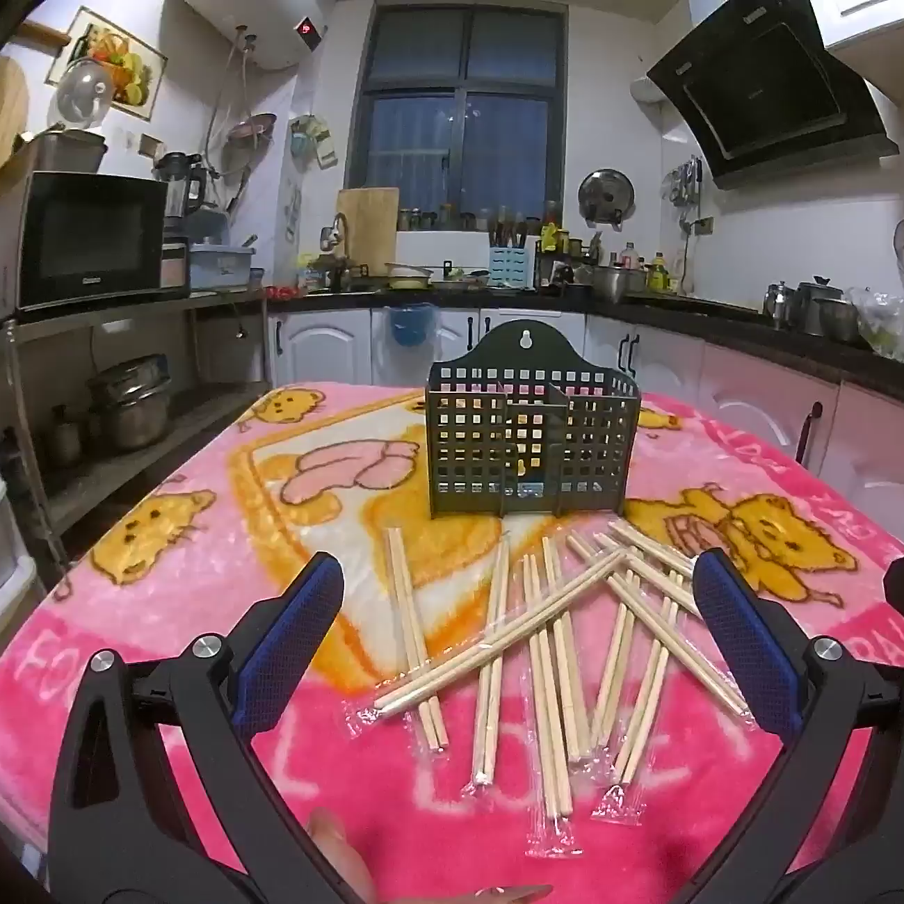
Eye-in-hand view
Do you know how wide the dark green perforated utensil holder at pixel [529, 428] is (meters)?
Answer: The real-world width of the dark green perforated utensil holder at pixel [529, 428] is close to 0.175 meters.
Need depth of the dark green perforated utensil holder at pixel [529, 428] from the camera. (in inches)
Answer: The dark green perforated utensil holder at pixel [529, 428] is at a depth of 14.0 inches.
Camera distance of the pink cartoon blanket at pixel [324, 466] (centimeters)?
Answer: The pink cartoon blanket at pixel [324, 466] appears at a camera distance of 44.0 centimeters.
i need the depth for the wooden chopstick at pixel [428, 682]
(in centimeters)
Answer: The range from the camera to the wooden chopstick at pixel [428, 682] is 18.4 centimeters.
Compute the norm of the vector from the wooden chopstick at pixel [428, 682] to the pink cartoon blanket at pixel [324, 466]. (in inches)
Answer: The Euclidean distance from the wooden chopstick at pixel [428, 682] to the pink cartoon blanket at pixel [324, 466] measures 12.5 inches.
